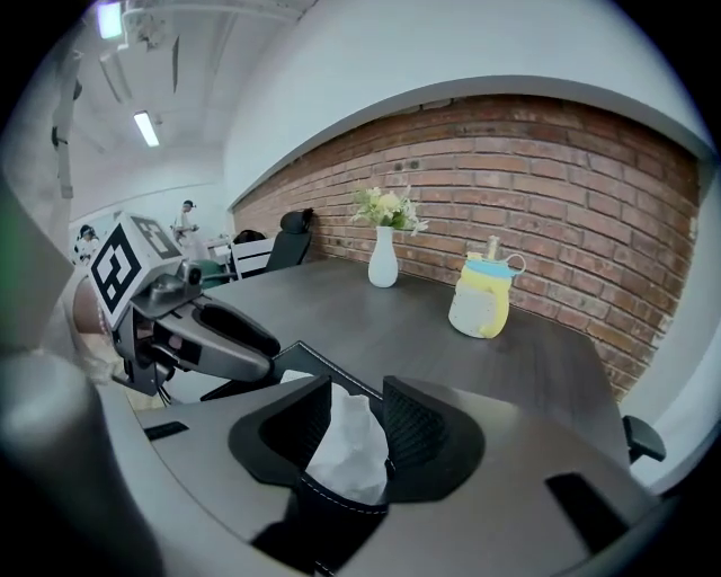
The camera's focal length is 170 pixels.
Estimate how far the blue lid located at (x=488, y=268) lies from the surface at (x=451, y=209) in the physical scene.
34.3 cm.
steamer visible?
No.
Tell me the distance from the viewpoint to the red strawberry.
Can't see any red strawberry.
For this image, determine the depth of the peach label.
Not in view.
